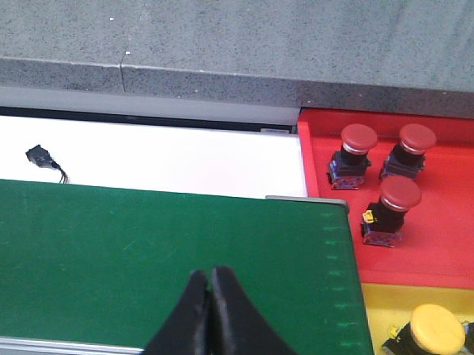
Q: Direction in the image for moving the yellow button at pixel column 438, row 331 to the red button at pixel column 401, row 194? Answer up or down.
A: up
Q: The yellow tray at pixel column 390, row 304 won't move. To reach it, does the red button at pixel column 401, row 194 go up or down in the image?
A: down
Q: if the fingers only open to 2 cm, is the yellow button at pixel column 438, row 331 narrow enough for them? Return a boolean.
A: false
Q: The red button at pixel column 401, row 194 won't move. To reach it, does the red tray at pixel column 433, row 256 go up or down in the image?
A: up
Q: In which horizontal direction must the red tray at pixel column 433, row 256 be translated to be centred in the frame?
A: left
